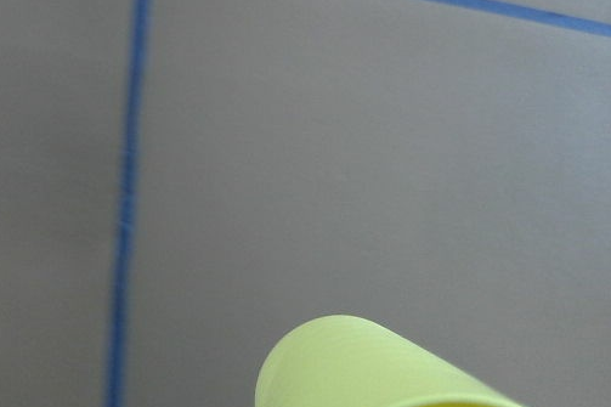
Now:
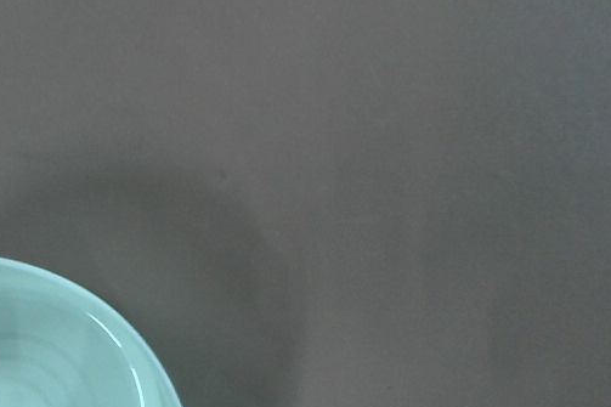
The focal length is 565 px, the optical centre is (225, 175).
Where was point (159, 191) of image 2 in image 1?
out of view
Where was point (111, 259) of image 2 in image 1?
out of view
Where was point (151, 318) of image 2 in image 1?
out of view
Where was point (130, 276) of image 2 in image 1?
out of view
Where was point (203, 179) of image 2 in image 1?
out of view
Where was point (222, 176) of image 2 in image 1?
out of view
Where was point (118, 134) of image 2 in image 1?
out of view
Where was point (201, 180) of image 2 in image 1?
out of view
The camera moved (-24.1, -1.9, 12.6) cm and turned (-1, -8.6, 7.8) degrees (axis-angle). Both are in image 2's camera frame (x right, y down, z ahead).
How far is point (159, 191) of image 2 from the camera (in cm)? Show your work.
Match in image 1: out of view, so can't triangulate
Estimated depth ≈ 17.7 cm
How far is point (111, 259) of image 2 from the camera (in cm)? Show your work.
Match in image 1: out of view, so can't triangulate
Estimated depth ≈ 17.6 cm
